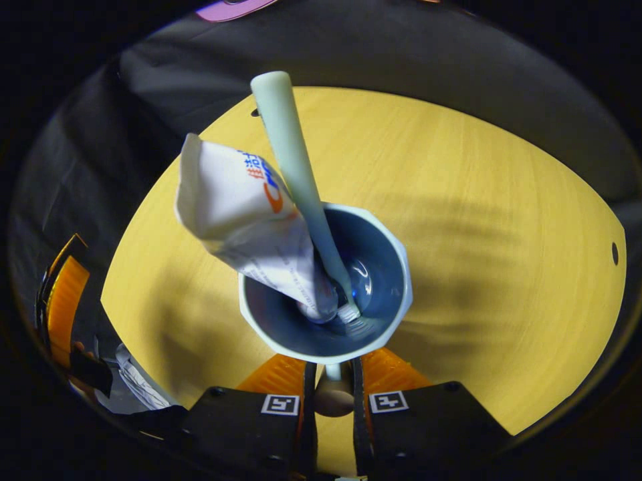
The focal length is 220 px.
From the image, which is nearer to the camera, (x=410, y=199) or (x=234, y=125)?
(x=410, y=199)

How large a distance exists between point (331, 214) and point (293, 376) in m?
0.089

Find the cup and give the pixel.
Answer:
[384,267]

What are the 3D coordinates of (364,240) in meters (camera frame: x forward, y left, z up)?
(0.110, -0.022, 0.000)

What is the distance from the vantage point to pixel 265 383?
73 mm

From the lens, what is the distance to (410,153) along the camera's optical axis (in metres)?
0.235

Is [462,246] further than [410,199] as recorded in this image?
No

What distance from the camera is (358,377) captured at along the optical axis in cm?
7.6

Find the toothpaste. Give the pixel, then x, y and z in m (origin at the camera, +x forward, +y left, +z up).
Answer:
(237, 214), at (0.055, 0.023, 0.008)

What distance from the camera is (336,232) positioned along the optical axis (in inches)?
4.58

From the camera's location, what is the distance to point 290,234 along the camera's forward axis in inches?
2.74

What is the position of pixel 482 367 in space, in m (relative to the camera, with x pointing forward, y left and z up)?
(0.127, -0.156, -0.140)

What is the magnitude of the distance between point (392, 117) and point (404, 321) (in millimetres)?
321

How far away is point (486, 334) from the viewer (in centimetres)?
14.1

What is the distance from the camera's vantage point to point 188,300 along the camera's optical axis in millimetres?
225

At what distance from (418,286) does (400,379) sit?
0.404 feet

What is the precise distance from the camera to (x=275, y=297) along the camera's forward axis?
107 millimetres

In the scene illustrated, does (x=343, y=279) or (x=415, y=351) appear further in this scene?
(x=415, y=351)

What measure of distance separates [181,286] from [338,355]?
25.0cm
